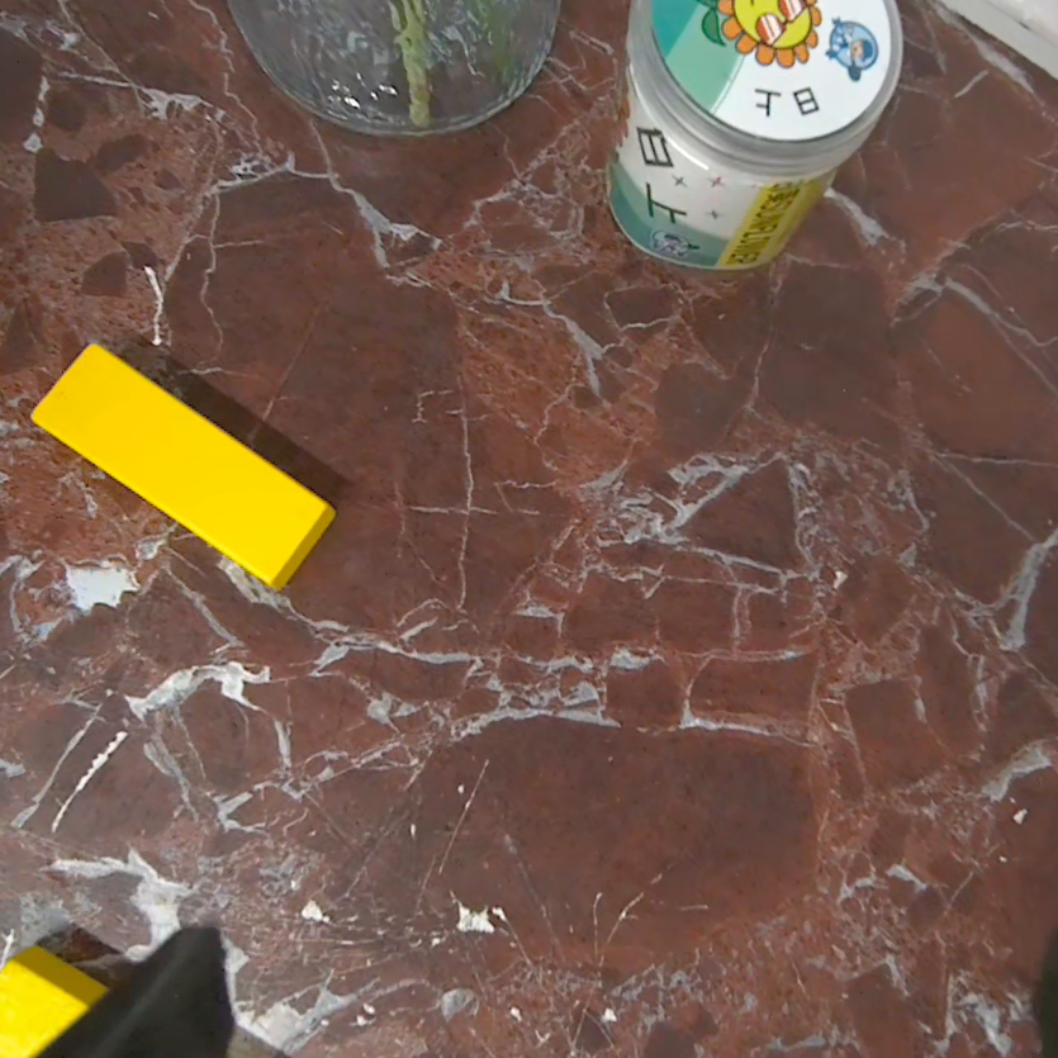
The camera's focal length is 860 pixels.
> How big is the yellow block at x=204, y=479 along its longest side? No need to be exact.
close to 93 millimeters
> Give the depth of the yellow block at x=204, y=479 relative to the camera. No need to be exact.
The camera is 273 millimeters from the yellow block at x=204, y=479.
